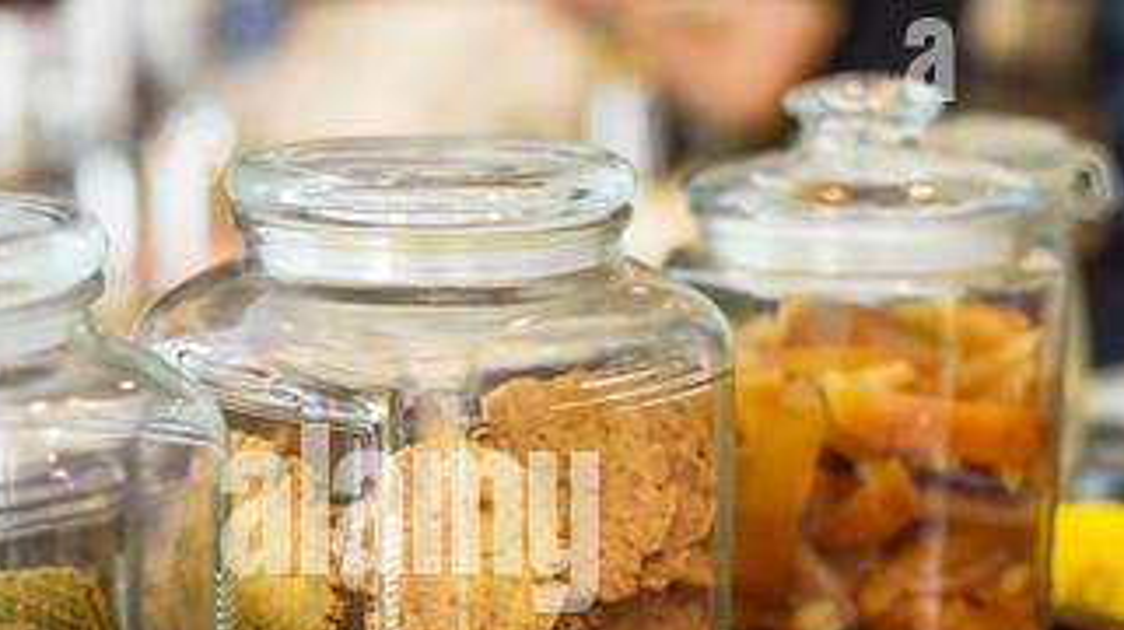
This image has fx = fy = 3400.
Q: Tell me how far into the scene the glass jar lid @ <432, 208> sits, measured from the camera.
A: 973 mm
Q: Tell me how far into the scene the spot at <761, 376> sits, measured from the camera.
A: 1125 mm
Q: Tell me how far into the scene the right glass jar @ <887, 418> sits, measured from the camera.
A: 1124 mm
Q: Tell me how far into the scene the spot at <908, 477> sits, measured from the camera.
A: 1129 mm
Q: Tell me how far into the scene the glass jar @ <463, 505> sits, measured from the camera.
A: 964 mm
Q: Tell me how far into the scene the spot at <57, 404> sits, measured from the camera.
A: 900 mm
